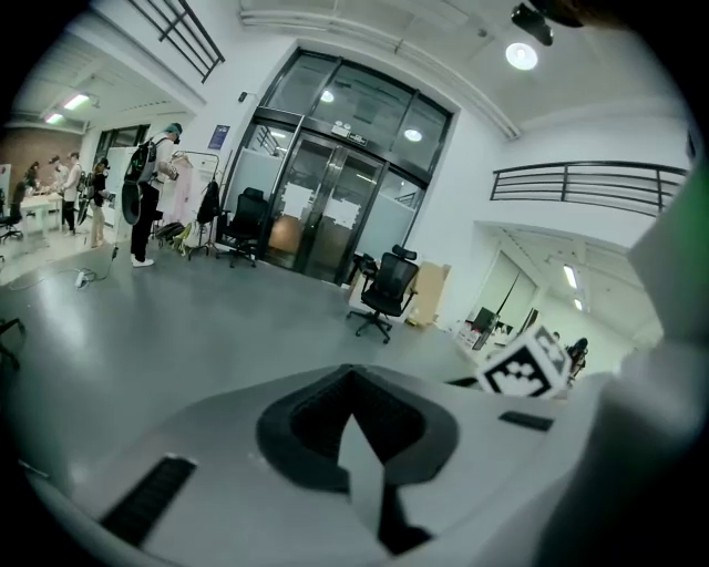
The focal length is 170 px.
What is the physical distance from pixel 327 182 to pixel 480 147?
3.316m

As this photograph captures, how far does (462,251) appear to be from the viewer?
9.701ft

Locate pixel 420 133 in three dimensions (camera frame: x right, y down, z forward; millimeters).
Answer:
(1342, -3067, 2609)

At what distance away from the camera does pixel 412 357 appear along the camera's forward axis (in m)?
1.993

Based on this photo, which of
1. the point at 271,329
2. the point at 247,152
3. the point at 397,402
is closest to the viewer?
the point at 397,402

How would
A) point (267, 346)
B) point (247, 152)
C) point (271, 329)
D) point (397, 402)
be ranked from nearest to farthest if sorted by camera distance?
point (397, 402) → point (267, 346) → point (271, 329) → point (247, 152)

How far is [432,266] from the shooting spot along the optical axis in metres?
2.896

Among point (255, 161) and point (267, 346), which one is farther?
point (255, 161)

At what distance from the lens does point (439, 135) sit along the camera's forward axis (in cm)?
264.1

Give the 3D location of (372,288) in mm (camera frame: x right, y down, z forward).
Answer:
(270, 84, 2490)

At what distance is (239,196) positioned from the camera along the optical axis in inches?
94.48

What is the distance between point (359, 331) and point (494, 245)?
134.94 inches

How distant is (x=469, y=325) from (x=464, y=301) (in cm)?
51.4

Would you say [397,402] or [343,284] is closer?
[397,402]

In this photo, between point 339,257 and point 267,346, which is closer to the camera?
point 267,346

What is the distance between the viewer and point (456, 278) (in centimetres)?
308.0

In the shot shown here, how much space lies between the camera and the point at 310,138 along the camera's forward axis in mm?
2514

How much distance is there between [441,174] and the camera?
2.577 m

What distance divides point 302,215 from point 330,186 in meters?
0.763

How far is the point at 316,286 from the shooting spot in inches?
122.52

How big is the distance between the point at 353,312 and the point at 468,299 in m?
2.606

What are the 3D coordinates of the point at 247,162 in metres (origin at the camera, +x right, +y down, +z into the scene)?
(-2.029, -2.293, 2.435)

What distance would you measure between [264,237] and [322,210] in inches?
48.59
